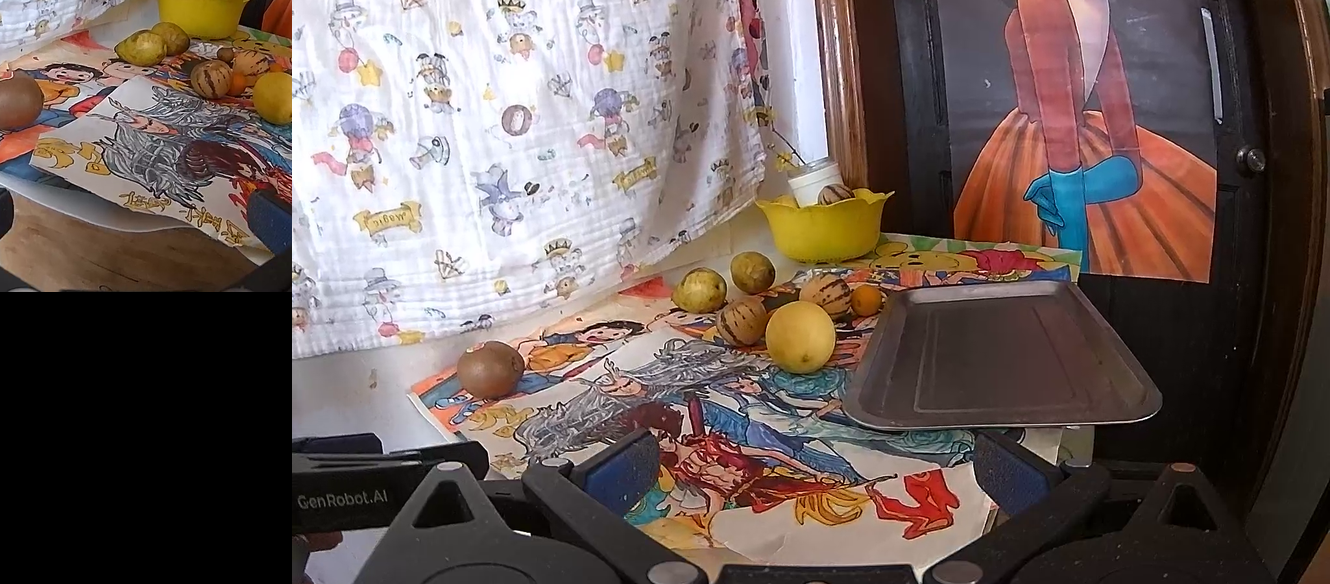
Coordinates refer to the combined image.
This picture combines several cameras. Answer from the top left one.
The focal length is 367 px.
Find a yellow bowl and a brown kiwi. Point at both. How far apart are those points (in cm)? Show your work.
Yellow bowl: at (198, 14), depth ≈ 68.4 cm
Brown kiwi: at (6, 102), depth ≈ 28.5 cm
Gap in the image plane ≈ 28.6 cm
Depth gap = 68.4 - 28.5 = 39.9 cm
Straight-line distance = √(gap in the image plane² + depth gap²) = √(28.6² + 39.9²) = 49.1 cm
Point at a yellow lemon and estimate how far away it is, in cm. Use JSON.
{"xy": [278, 98], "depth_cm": 35.6}
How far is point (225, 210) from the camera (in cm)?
20.6
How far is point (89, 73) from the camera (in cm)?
47.4
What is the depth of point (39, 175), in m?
0.239
